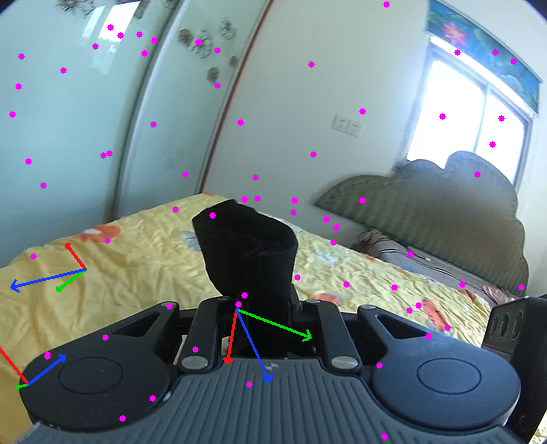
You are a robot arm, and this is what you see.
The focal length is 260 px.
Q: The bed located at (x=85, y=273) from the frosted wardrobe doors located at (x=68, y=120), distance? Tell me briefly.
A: Close to 0.57 m.
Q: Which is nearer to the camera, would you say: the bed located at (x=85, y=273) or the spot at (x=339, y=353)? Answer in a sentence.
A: The spot at (x=339, y=353) is the nearer one.
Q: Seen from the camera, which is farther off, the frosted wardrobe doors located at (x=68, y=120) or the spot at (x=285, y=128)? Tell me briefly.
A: Farther: the spot at (x=285, y=128)
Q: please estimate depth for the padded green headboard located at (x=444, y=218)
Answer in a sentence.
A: It's about 1.38 m away.
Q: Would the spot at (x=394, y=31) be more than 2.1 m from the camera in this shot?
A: No.
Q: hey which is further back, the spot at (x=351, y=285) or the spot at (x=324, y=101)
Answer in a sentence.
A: It would be the spot at (x=324, y=101).
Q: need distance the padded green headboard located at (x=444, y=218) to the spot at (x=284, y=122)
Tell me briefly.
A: approx 1.21 m
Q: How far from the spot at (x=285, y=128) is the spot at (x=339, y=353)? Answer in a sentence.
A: The distance is about 1.56 m.
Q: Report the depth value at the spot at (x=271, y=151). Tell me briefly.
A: Looks like 1.53 m.
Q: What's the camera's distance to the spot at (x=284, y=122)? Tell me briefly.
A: Close to 1.47 m.
